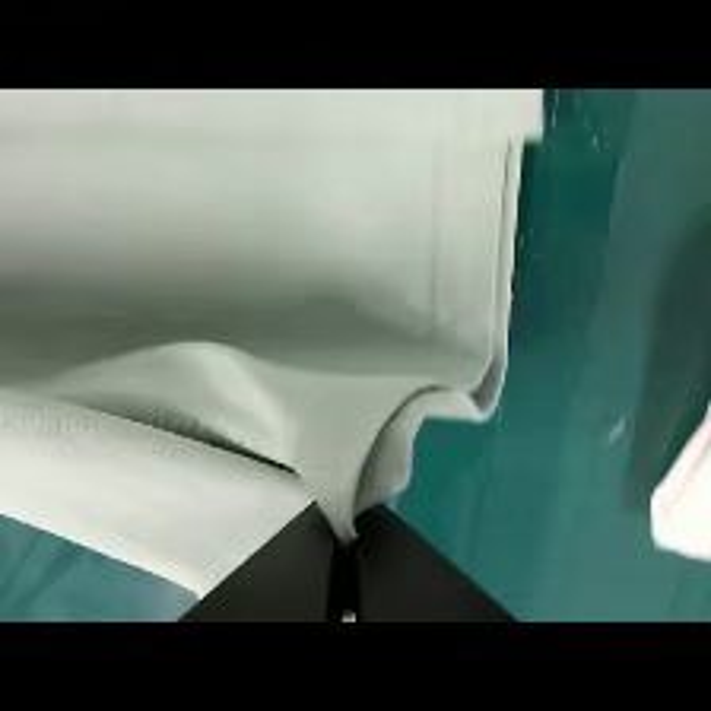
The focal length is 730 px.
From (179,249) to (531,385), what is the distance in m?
0.137

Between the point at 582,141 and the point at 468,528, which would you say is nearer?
the point at 582,141

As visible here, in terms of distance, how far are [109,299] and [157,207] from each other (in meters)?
0.039

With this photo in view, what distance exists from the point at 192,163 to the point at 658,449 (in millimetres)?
198

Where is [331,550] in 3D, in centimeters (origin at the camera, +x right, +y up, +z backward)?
(0.4, -2.8, -13.2)

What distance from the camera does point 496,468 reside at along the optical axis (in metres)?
0.291

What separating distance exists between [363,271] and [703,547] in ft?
0.536

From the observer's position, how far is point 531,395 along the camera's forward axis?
10.69 inches

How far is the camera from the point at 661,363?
256 mm

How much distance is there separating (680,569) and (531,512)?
0.065 meters

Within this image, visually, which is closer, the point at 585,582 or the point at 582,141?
the point at 582,141

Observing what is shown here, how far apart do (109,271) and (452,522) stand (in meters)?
0.171

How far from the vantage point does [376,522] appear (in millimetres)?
142

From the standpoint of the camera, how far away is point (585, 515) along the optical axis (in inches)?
11.57

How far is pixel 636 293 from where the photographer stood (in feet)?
0.805

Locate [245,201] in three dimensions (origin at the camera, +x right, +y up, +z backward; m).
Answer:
(-0.021, 0.065, -0.243)

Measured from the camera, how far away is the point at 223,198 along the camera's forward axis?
0.799 feet

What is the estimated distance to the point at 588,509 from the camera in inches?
11.51

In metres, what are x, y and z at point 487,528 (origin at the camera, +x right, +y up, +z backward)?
(0.075, -0.056, -0.306)

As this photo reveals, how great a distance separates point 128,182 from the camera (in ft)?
0.810
